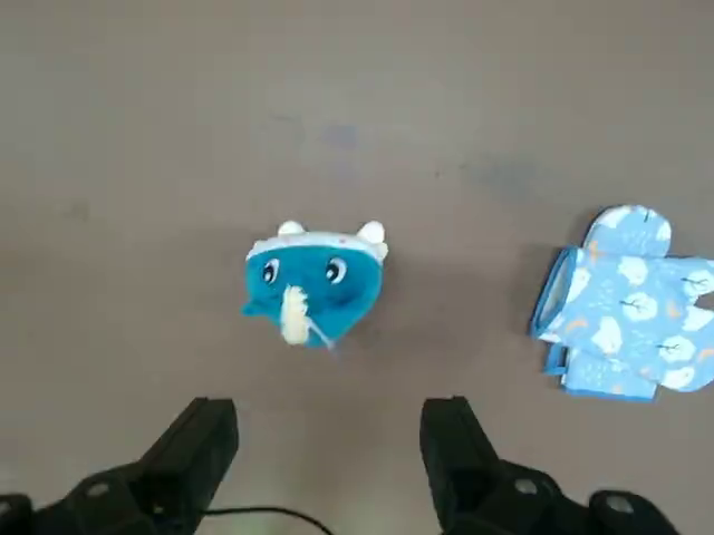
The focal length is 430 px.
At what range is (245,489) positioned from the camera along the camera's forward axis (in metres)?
0.647

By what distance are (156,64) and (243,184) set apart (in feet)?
0.582

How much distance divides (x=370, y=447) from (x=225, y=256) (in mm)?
343

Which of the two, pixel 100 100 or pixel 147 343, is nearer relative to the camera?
pixel 100 100

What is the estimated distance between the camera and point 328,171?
551mm

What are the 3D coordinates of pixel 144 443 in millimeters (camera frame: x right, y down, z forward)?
(-319, 253, 633)

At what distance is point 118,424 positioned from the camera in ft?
2.055

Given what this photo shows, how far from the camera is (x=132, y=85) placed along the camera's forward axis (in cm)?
53.2

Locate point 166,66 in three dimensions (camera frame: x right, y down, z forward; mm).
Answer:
(-239, -254, 527)

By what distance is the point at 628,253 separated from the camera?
54.8 centimetres

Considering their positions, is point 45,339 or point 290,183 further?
point 45,339

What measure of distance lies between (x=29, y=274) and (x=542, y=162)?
698mm

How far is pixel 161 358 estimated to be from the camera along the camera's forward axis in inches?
23.80

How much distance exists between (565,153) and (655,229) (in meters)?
0.149

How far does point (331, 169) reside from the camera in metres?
0.551

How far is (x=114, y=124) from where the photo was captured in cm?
54.1

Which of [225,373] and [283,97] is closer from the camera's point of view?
[283,97]

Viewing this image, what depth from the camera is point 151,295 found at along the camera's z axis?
58.6cm

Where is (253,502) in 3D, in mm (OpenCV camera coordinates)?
(-162, 351, 652)

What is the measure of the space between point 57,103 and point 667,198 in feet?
2.582

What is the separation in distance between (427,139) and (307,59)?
0.177 meters
